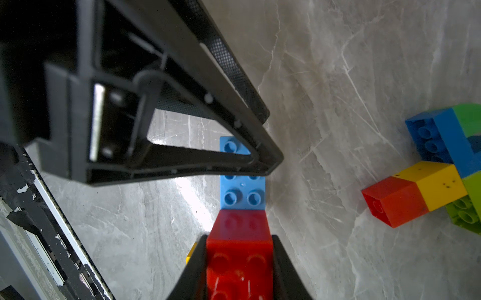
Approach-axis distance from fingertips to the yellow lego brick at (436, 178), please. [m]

0.077 m

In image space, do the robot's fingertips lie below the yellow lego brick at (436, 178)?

yes

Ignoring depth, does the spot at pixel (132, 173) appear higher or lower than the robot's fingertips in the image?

higher

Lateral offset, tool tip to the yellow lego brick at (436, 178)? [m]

0.195 m to the right

